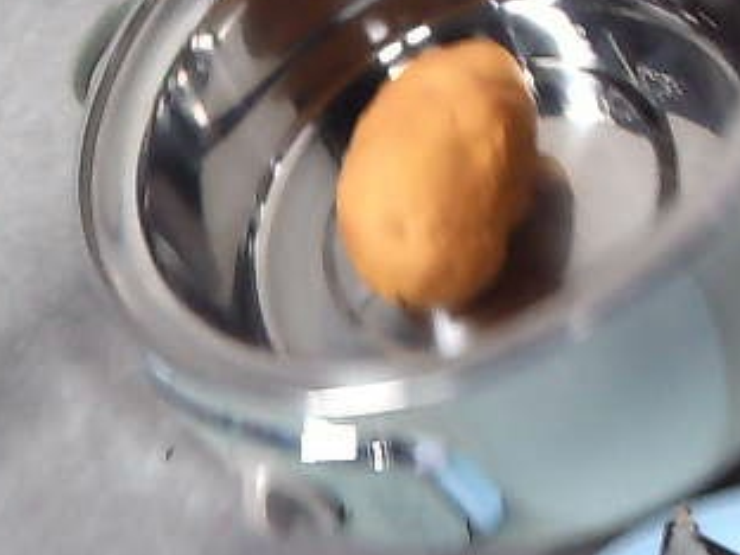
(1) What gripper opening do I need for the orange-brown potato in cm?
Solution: Looks like 6.6 centimeters.
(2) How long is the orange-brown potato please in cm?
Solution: It's 9.3 centimeters long.
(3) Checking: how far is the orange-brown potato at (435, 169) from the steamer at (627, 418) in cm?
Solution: Estimated: 10.3 centimeters.
